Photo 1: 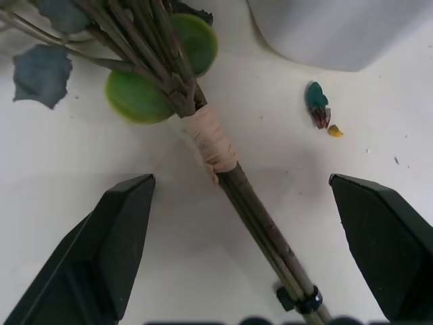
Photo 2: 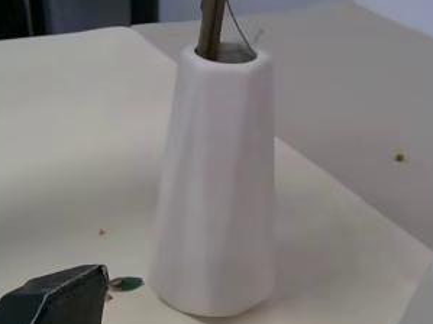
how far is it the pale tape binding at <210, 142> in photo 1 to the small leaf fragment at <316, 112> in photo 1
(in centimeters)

The direct distance between the pale tape binding at <210, 142> in photo 1 and the small leaf fragment at <316, 112> in photo 1 works out to 6.1cm.

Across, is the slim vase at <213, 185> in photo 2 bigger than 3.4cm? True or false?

true

